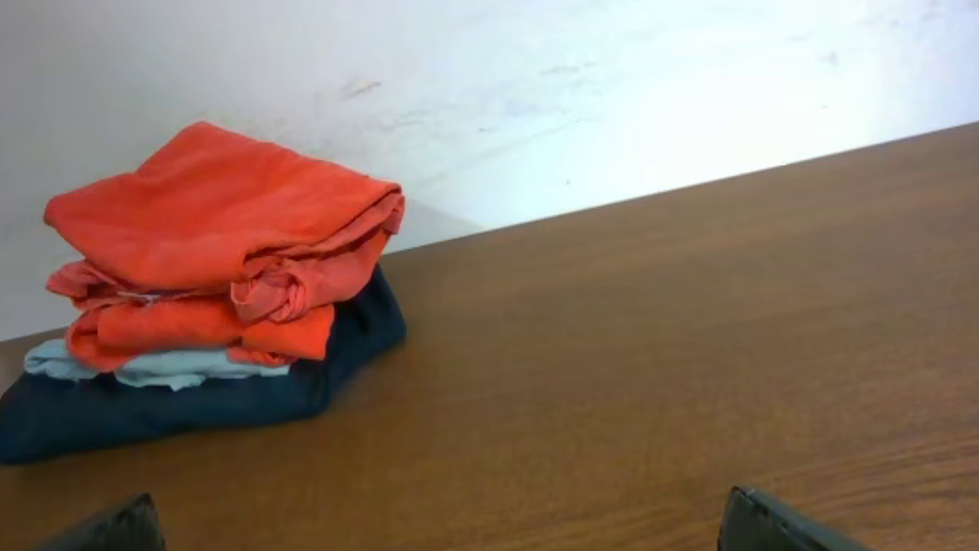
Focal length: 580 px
does the tool need to go right to center on the garment at (59, 418)
True or false?
Answer:
false
Measured only along the gripper's pointing direction, how far away from the fingertips is the garment at (59, 418)?
Answer:
266 mm
